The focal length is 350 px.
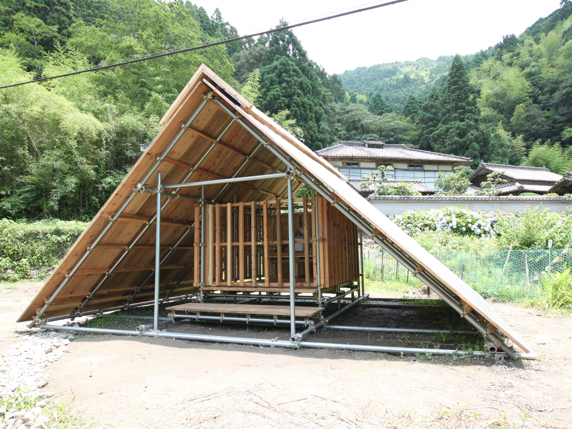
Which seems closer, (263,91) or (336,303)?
(336,303)

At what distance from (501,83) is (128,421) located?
60.7 meters

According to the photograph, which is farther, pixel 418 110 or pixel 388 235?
pixel 418 110

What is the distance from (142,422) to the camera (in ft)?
9.51

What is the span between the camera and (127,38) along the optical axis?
25209mm

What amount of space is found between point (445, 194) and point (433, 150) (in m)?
17.2

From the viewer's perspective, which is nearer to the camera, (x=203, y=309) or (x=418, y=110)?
(x=203, y=309)

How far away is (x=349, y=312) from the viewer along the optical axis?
7.47m

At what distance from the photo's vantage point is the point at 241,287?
21.2 feet

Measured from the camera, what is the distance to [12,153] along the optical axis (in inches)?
660

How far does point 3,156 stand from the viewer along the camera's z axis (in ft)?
54.3

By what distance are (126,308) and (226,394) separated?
5121 millimetres

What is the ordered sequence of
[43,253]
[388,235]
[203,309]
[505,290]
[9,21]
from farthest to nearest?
[9,21], [43,253], [505,290], [203,309], [388,235]

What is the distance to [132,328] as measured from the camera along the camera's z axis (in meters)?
6.35

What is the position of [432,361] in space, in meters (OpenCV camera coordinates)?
(1.68, 1.68, 4.05)

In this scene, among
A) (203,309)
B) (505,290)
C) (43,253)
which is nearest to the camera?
(203,309)

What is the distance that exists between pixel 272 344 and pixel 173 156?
133 inches

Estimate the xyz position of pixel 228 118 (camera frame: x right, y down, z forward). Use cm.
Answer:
(-99, -165, 605)

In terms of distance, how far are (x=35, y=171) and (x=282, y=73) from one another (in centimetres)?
2472

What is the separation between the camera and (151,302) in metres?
8.15

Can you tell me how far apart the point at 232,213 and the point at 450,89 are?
44.9m

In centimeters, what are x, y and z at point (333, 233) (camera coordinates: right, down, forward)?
(87, 34, 642)

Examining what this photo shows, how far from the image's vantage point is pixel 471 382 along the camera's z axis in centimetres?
339
